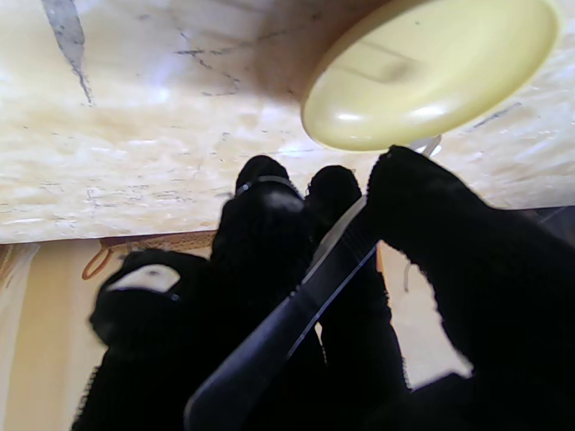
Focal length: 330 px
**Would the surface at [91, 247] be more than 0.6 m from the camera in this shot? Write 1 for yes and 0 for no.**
0

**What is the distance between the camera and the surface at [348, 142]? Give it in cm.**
Roughly 17.4 cm from the viewpoint.

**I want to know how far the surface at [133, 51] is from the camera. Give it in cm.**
Close to 12.0 cm.

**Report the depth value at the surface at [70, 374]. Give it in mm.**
It's about 283 mm away.

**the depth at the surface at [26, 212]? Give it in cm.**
Roughly 24.5 cm from the viewpoint.

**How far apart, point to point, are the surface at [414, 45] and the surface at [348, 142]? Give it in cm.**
It's about 6.2 cm.

